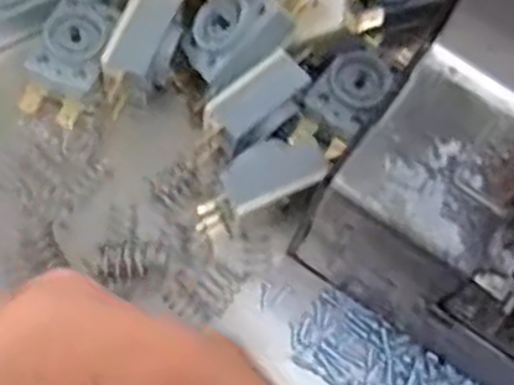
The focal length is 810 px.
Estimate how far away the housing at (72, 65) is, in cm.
29.8
